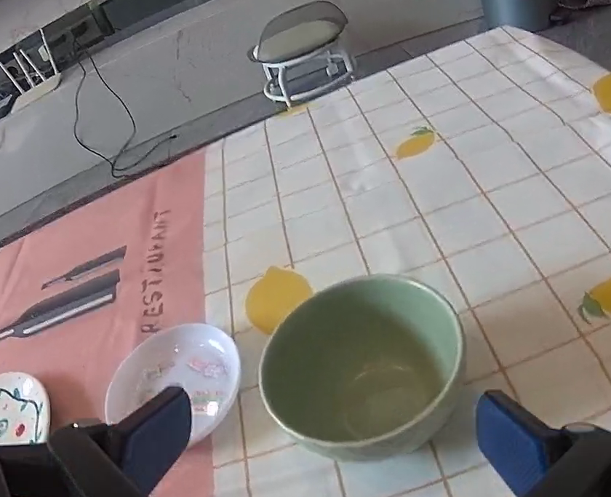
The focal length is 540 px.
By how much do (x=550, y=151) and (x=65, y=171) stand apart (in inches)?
68.55

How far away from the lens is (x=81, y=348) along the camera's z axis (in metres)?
0.412

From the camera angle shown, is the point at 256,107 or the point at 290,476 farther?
the point at 256,107

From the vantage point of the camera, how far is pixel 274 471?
28.0 centimetres

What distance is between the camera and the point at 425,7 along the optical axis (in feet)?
5.358

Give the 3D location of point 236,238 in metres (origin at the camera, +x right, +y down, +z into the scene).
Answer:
(-0.056, -0.009, 0.447)

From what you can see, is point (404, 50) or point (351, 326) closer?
point (351, 326)

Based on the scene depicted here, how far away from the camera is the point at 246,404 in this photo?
321mm

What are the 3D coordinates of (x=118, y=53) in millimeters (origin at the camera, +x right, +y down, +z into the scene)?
(-613, -634, 1626)

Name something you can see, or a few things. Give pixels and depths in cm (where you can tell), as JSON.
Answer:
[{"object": "green bowl", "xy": [363, 366], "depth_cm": 29.4}, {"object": "white dish", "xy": [173, 379]}]

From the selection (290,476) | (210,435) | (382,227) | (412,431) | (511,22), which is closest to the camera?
(412,431)

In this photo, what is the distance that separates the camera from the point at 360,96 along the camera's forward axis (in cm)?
56.8

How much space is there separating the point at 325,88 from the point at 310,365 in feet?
4.225

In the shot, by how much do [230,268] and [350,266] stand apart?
0.099 metres

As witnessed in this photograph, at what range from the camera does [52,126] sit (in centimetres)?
167.9

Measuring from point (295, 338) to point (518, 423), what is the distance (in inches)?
7.10

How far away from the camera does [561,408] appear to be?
247 mm

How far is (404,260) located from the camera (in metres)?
0.367
